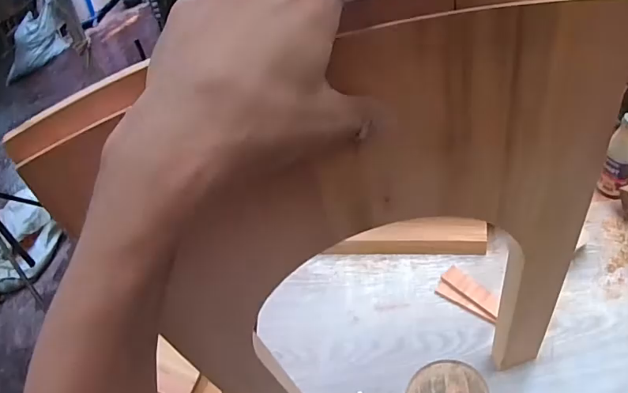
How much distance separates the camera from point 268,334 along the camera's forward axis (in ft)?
2.412

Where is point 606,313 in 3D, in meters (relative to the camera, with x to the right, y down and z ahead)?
(0.434, 0.168, 0.616)

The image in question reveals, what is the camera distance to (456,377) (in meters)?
0.621

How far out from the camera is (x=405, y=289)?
2.417 feet

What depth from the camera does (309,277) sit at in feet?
2.601

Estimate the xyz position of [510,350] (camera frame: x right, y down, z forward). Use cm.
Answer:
(24.2, 19.1, 54.8)

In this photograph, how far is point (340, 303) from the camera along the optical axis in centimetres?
74.8

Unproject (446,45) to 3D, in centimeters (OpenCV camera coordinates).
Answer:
(6.7, -8.3, 24.9)

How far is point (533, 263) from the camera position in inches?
16.47

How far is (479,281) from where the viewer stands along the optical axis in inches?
27.26

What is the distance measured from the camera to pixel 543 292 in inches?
18.24

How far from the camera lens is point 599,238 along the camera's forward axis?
2.329ft
